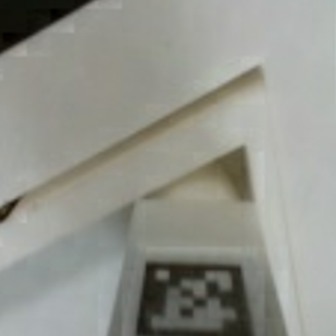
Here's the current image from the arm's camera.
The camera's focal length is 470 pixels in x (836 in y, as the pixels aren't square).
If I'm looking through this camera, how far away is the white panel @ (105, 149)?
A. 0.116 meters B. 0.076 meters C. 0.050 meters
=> A
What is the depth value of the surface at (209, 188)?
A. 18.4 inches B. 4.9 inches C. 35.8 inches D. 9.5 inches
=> B
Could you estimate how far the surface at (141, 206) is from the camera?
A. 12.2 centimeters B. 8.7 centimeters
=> A
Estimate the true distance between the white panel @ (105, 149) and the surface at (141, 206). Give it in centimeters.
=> 1.3 centimeters.
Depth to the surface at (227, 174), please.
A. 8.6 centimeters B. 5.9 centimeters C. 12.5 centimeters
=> C
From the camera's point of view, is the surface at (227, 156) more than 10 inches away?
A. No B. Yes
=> A
